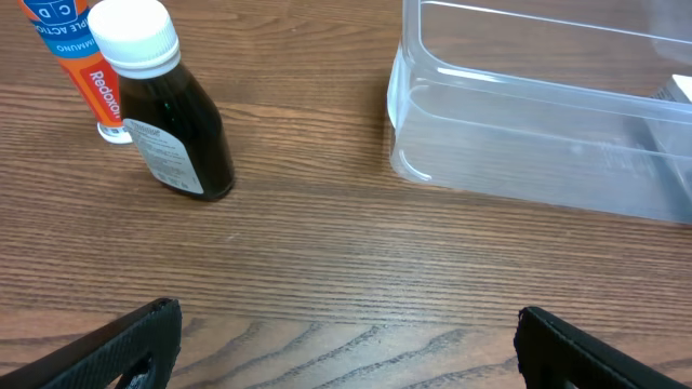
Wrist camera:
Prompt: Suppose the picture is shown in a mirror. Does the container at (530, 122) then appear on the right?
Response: no

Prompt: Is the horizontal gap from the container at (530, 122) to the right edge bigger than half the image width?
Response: no

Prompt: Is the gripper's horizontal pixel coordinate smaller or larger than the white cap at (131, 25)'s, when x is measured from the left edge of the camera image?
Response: larger

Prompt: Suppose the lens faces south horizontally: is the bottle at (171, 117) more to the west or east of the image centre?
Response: east

